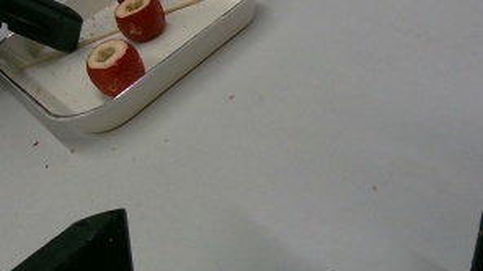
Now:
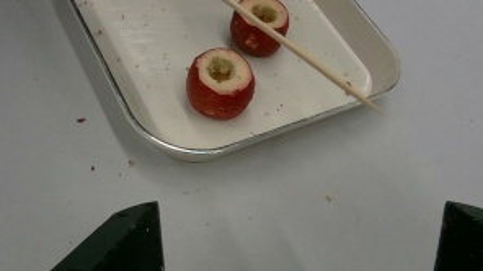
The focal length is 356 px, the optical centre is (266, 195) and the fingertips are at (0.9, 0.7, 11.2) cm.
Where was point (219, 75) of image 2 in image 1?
[106, 59]
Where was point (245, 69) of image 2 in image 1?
[122, 44]
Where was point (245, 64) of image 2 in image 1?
[120, 40]
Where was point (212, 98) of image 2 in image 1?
[105, 75]
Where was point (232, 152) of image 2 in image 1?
[143, 105]
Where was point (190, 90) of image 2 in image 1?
[93, 81]
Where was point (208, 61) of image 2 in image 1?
[95, 55]
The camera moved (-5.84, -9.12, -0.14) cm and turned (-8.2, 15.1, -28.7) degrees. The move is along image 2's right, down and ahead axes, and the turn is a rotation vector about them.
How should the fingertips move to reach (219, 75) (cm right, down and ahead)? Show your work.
Match in image 1: (106, 59)
Lens distortion: small
Corrected for the turn = (106, 59) rotated by (8.2, -15.1, 28.7) degrees = (86, -131)
Shift in y = -131 - 75 = -206 px
Pixels from centre = -131 - 195 = -326 px
Depth = (focal length * move down - pixels from centre * move ahead) / shift = (356 * (-9.12) - (-326) * (-0.14)) / (-206) = (-3246.72 - 45.64) / (-206) = -3292.36 / (-206) = 16.0 cm
Right of the camera = (x - centre x) * depth / focal length = (219 - 266) * 16.0 / 356 = -2.1 cm
Down from the camera = (y - centre y) * depth / focal length = (75 - 195) * 16.0 / 356 = -5.4 cm
Offset = (right, down, depth) - fingertips = (-2.1, -5.4, 16.0) - (0.9, 0.7, 11.2) = (-3.0, -6.1, 4.8) cm
Between the fingers? no
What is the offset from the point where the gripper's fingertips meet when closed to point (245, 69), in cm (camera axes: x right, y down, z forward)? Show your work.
Match in image 1: (122, 44)
Lens distortion: small
Corrected for the turn = (122, 44) rotated by (8.2, -15.1, 28.7) degrees = (114, -135)
Shift in y = -135 - 69 = -204 px
Pixels from centre = -135 - 195 = -330 px
Depth = (focal length * move down - pixels from centre * move ahead) / shift = (356 * (-9.12) - (-330) * (-0.14)) / (-204) = (-3246.72 - 46.2) / (-204) = -3292.92 / (-204) = 16.1 cm
Right of the camera = (x - centre x) * depth / focal length = (245 - 266) * 16.1 / 356 = -0.9 cm
Down from the camera = (y - centre y) * depth / focal length = (69 - 195) * 16.1 / 356 = -5.7 cm
Offset = (right, down, depth) - fingertips = (-0.9, -5.7, 16.1) - (0.9, 0.7, 11.2) = (-1.8, -6.4, 4.9) cm
Between the fingers? no
